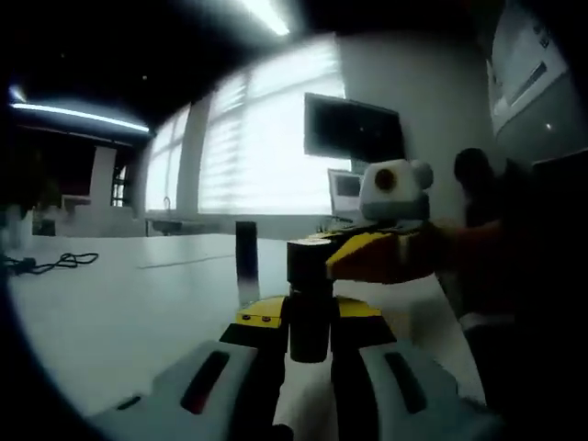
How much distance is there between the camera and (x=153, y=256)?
1.532ft

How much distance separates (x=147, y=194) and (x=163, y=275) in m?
3.994

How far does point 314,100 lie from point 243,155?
110.3 centimetres

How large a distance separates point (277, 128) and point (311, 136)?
0.840 meters

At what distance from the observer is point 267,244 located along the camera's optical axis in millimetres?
892

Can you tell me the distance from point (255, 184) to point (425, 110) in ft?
5.017

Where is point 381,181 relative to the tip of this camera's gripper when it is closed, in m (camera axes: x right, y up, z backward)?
(0.093, 0.085, -0.077)

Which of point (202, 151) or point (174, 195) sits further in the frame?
point (174, 195)

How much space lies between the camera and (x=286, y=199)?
155.7 cm

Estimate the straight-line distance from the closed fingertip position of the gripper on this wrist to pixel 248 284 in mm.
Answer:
160

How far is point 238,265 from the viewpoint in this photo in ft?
0.844

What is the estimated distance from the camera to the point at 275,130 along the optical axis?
167.2cm

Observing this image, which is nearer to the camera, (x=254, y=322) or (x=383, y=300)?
(x=254, y=322)

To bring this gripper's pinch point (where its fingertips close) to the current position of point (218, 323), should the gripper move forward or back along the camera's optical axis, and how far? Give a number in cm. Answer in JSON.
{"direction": "forward", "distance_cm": 6.9}

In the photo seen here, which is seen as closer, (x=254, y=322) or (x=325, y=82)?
(x=254, y=322)

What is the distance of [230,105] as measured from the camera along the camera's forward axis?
2.048 metres

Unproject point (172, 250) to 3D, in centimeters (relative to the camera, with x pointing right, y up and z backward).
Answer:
(-47.1, -13.9, -60.0)

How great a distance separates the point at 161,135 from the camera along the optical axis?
3.073 meters

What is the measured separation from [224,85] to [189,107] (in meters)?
0.925

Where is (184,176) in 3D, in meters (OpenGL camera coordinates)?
(-1.639, 0.506, -2.388)

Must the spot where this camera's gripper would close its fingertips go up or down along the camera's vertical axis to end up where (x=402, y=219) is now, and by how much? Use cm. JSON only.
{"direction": "up", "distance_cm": 4.4}

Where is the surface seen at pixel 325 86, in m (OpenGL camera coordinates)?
(0.226, 1.112, -1.462)

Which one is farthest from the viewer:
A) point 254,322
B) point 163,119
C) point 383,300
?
point 163,119

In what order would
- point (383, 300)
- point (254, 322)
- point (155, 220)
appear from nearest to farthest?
point (254, 322), point (383, 300), point (155, 220)

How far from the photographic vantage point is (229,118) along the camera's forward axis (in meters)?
2.018

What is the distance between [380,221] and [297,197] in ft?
4.313

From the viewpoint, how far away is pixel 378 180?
0.666 feet
